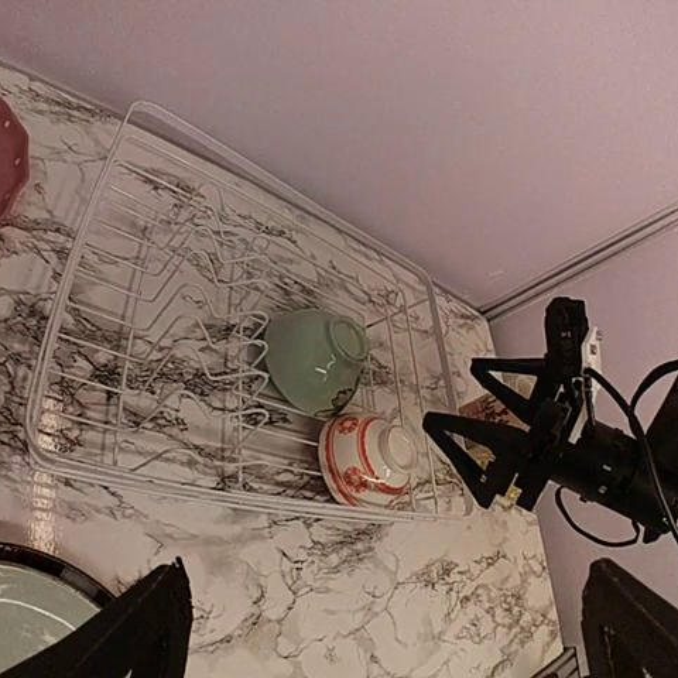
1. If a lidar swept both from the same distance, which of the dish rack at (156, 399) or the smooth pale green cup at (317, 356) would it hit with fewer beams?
the smooth pale green cup
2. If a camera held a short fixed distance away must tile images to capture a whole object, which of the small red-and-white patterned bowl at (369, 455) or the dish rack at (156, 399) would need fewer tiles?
the small red-and-white patterned bowl
